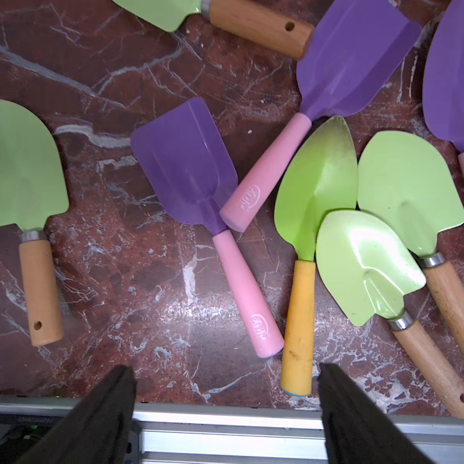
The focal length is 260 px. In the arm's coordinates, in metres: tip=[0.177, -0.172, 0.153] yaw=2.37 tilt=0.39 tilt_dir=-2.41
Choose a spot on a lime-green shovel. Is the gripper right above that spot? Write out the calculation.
Lime-green shovel: pixel (13, 163)
Where the gripper would land: (220, 276)
Gap right in the image ≈ -0.177 m
Gap up in the image ≈ 0.094 m
Image right, in the arm's axes = (cos(yaw), sin(yaw)) = (cos(2.37), sin(2.37)) = (-0.717, 0.697)
Image up, in the arm's axes = (-sin(yaw), cos(yaw)) = (-0.697, -0.717)
Move = gap right × image right + gap up × image up = -0.177 × (-0.717, 0.697) + 0.094 × (-0.697, -0.717) = (0.061, -0.191) m
Target = tip + move = (0.177, -0.172) + (0.061, -0.191) = (0.238, -0.363) m
Distance to move = √(0.061² + (-0.191)²) = 0.201 m
Lined up (within 0.02 m)? 0.201 ≥ 0.02, so no
